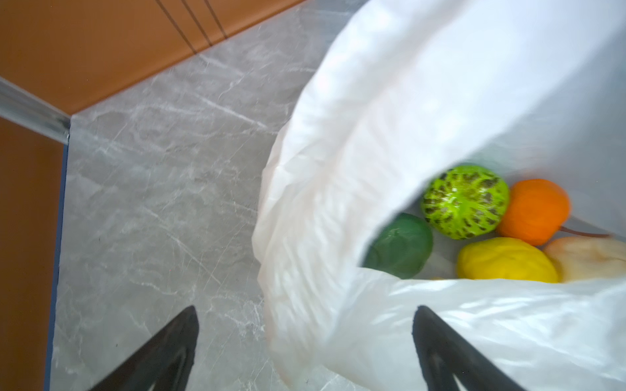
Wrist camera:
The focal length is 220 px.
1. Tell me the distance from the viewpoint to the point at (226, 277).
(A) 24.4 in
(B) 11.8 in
B
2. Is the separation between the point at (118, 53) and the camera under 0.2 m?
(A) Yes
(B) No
B
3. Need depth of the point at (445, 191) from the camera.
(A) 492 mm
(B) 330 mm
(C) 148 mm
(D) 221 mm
D
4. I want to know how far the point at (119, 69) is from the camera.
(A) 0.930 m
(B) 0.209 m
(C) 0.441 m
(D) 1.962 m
C
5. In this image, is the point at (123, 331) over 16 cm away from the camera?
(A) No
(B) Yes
B
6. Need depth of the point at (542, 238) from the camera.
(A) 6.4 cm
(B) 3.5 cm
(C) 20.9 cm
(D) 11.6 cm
C
